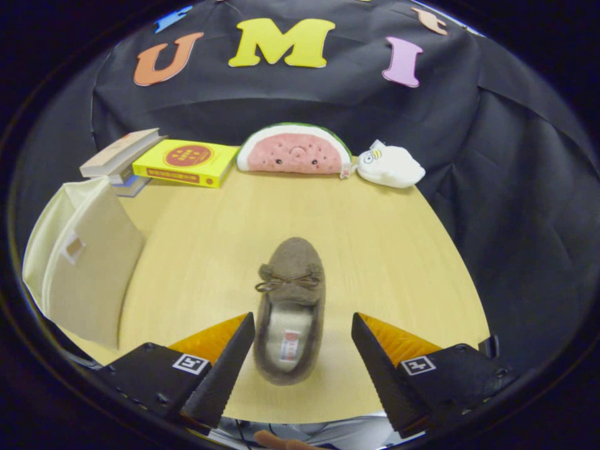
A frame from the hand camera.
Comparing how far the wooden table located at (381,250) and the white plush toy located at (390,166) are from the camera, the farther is the white plush toy.
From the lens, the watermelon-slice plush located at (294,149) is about 47.4 centimeters away.
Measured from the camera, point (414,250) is 37.5 centimeters away.
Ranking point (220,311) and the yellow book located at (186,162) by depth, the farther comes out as the yellow book located at (186,162).
